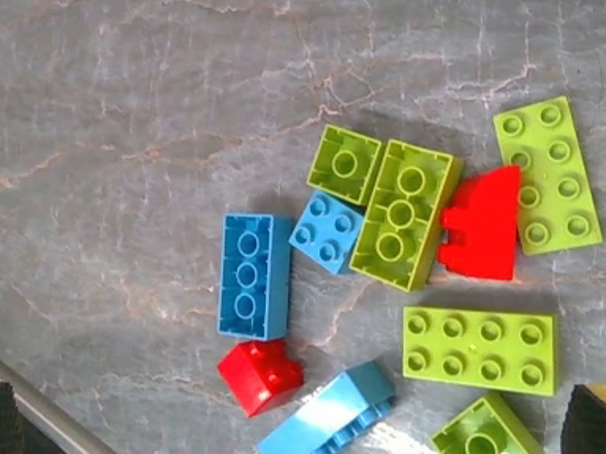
Seen from the wrist camera, is moving the small blue brick @ 356,399 toward the lime brick @ 557,220 a move to the right or to the left?
right

With respect to the picture, does the lime brick @ 557,220 head down or up to reach the small blue brick @ 356,399?
down

